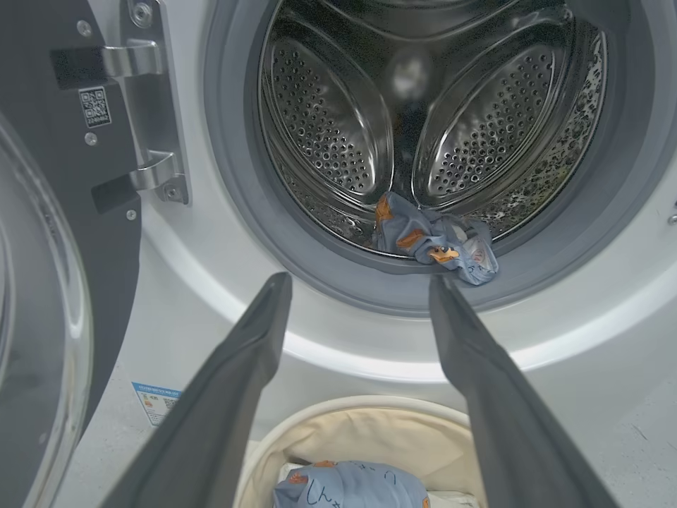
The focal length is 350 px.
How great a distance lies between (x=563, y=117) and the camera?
1.701 ft

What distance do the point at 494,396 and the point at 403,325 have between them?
30.4 cm

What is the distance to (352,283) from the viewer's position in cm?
36.1

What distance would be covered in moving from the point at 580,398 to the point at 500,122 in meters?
0.44

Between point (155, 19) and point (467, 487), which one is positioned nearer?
point (155, 19)

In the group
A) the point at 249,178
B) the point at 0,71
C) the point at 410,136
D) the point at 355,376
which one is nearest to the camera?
the point at 0,71

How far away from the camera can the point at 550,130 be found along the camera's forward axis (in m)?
0.54

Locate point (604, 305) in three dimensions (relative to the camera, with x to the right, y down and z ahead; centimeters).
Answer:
(25.2, 5.0, 30.7)

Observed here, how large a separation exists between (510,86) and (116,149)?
55.8 cm

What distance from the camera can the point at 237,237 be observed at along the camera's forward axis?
0.32 meters

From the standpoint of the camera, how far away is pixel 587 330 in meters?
0.32

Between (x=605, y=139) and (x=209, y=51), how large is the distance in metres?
0.30

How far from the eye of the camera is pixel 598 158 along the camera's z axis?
265 mm

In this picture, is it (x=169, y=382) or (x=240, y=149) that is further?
(x=169, y=382)

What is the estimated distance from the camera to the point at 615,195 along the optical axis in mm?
245

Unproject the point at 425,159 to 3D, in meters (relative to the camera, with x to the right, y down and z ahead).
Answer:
(0.161, -0.173, 0.630)

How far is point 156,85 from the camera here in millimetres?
245

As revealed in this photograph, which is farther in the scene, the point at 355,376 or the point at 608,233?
the point at 355,376

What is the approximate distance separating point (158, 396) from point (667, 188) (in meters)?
0.58

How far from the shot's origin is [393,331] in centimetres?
36.9

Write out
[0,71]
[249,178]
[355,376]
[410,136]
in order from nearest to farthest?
1. [0,71]
2. [249,178]
3. [355,376]
4. [410,136]

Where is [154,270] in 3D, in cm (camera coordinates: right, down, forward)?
(-16.8, 1.5, 33.5)

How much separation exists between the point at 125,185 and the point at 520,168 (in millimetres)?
586
